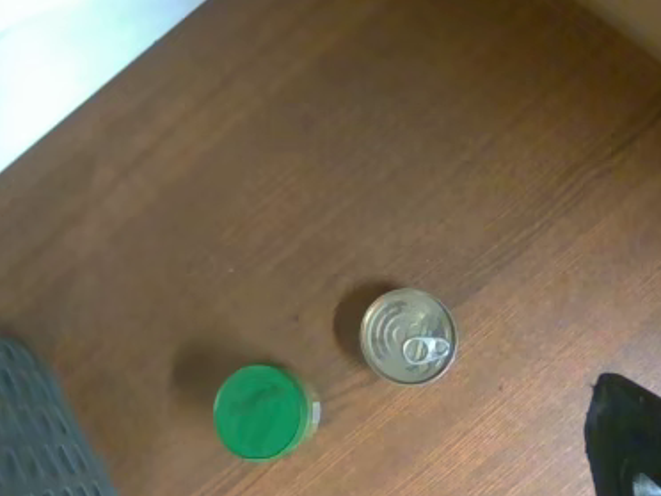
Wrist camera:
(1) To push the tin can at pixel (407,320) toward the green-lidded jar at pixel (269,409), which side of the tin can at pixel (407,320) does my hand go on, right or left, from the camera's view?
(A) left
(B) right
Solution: B
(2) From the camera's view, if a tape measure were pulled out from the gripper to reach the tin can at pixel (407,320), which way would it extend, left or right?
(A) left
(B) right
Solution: B
